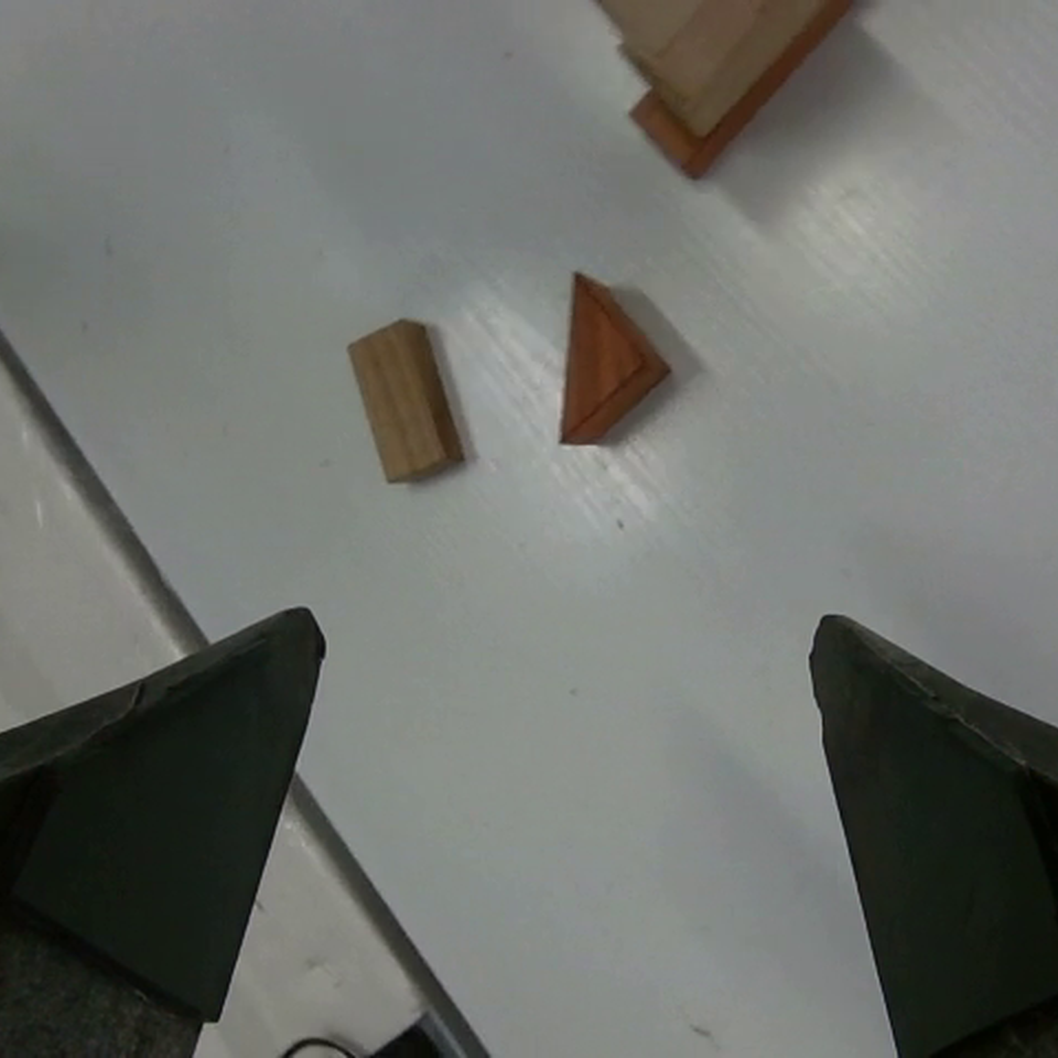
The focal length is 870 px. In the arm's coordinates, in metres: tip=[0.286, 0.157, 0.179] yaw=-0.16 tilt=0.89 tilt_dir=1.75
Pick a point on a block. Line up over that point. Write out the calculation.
Block: pixel (395, 369)
Where the gripper would land: (769, 551)
Gap right in the image ~ -0.144 m
Gap up in the image ~ 0.069 m
Image right, in the arm's axes = (cos(yaw), sin(yaw)) = (cos(-0.16), sin(-0.16)) = (0.987, -0.159)
Image up, in the arm's axes = (-sin(yaw), cos(yaw)) = (0.159, 0.987)
Move = gap right * image right + gap up * image up = -0.144 * (0.987, -0.159) + 0.069 * (0.159, 0.987) = (-0.131, 0.091) m
Target = tip + move = (0.286, 0.157) + (-0.131, 0.091) = (0.155, 0.248) m
Distance to move = sqrt((-0.131)**2 + 0.091**2) = 0.160 m
Lined up before moving (within 0.02 m)? 0.160 >= 0.02, so no
